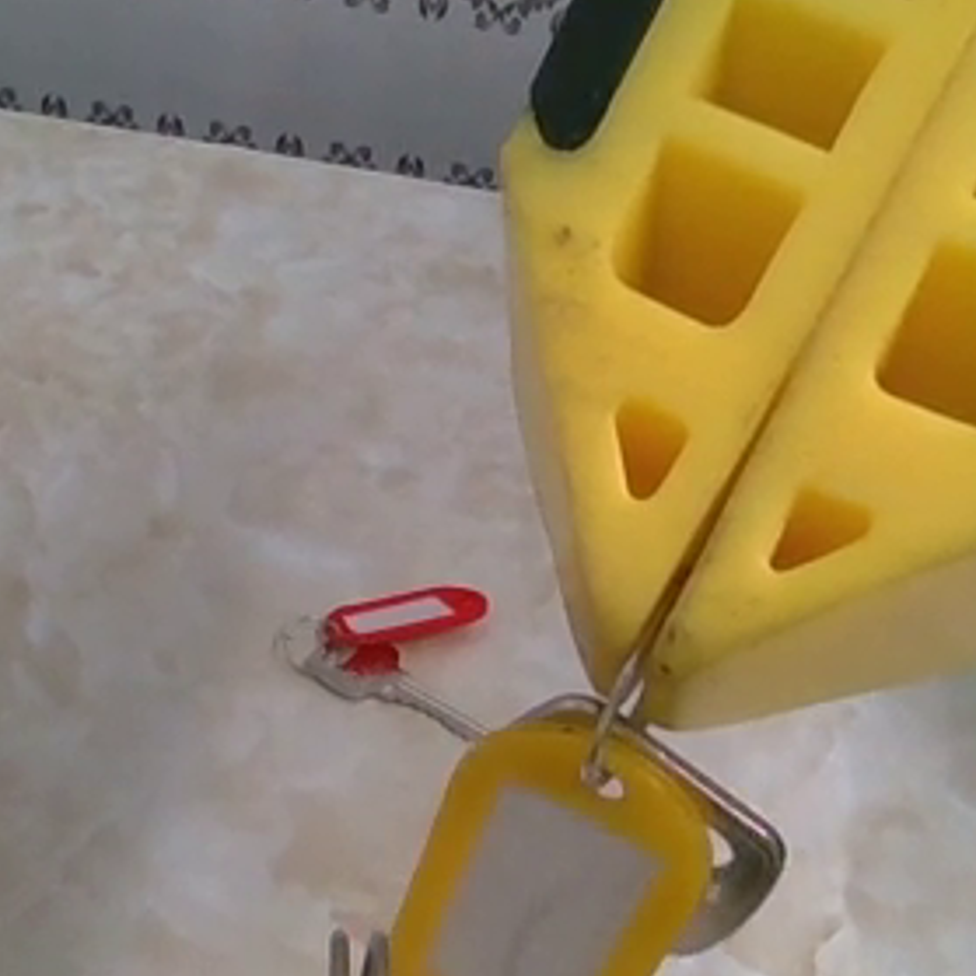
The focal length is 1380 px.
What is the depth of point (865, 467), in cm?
8.7
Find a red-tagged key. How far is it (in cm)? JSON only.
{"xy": [439, 610], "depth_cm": 38.7}
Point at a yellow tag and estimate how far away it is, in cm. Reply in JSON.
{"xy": [554, 890], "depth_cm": 10.9}
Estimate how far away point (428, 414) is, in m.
0.468
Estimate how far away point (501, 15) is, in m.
0.608
